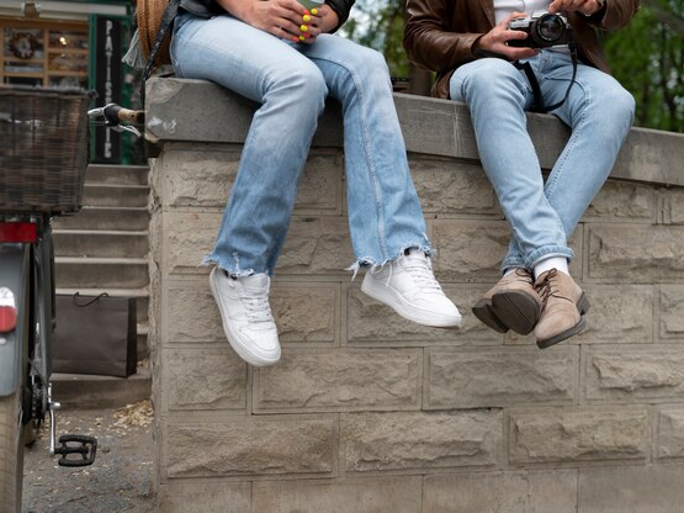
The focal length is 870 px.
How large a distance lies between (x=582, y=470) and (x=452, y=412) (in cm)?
60

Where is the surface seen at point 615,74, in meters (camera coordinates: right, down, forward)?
(8.32, -5.53, 26.51)

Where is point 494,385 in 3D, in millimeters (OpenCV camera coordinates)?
(572, 482, 3262)

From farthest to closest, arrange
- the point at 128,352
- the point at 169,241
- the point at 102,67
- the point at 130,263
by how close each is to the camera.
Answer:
the point at 102,67 → the point at 130,263 → the point at 128,352 → the point at 169,241

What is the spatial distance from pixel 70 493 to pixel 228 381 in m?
0.97

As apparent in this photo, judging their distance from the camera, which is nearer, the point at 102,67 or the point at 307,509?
the point at 307,509

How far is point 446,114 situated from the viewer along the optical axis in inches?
123

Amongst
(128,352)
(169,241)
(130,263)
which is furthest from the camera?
(130,263)

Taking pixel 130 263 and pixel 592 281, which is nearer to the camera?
pixel 592 281

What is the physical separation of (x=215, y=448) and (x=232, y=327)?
0.53 metres

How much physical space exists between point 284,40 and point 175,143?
499 mm

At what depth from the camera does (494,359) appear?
3.26 metres

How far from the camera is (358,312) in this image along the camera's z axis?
3119mm

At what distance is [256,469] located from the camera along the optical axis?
3066 millimetres

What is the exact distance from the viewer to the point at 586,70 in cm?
330

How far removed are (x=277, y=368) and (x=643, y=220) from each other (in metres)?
1.54

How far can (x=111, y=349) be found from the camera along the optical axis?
4911 millimetres

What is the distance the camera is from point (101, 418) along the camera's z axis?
4688 millimetres

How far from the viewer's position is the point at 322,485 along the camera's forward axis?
315cm

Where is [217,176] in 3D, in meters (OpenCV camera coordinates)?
(-0.42, -0.27, 2.96)

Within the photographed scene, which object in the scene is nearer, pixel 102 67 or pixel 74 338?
pixel 74 338

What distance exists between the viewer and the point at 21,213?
246cm

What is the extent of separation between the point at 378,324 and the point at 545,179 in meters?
0.84
